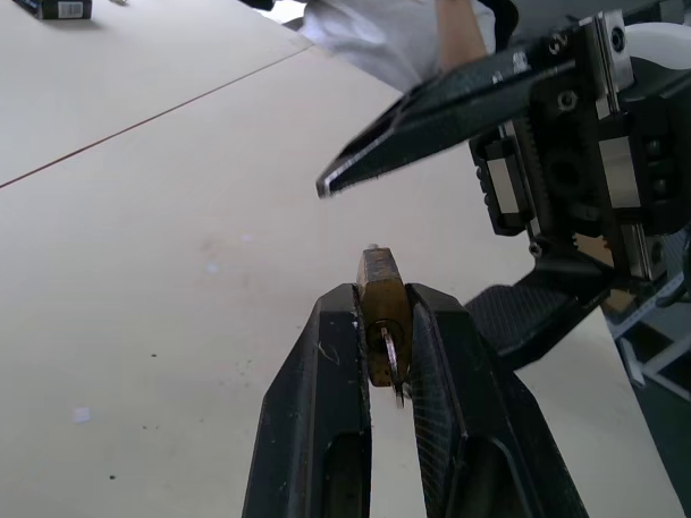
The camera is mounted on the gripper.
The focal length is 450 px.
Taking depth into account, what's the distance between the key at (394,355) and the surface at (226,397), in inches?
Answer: 4.4 inches
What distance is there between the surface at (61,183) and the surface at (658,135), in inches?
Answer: 9.8 inches
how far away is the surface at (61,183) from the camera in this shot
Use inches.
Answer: 8.8 inches
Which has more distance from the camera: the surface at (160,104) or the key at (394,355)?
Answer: The surface at (160,104)
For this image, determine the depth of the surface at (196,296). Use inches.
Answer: 8.2 inches
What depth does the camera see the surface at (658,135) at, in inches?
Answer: 4.5 inches
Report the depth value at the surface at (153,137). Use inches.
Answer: 11.3 inches
